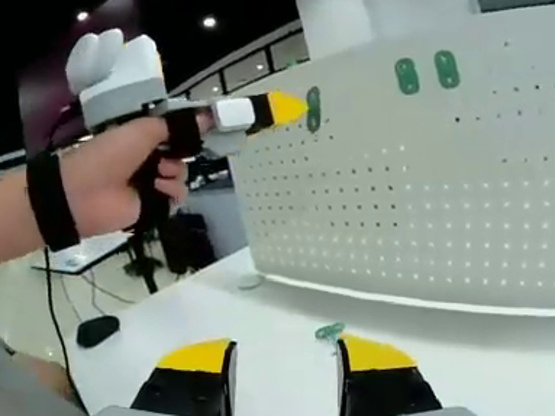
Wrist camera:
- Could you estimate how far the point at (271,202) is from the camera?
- 544mm
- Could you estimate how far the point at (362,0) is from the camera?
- 2208mm
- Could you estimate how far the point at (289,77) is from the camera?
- 435mm
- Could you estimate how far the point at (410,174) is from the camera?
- 358mm
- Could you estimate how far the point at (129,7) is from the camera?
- 592mm
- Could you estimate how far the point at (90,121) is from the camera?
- 181mm
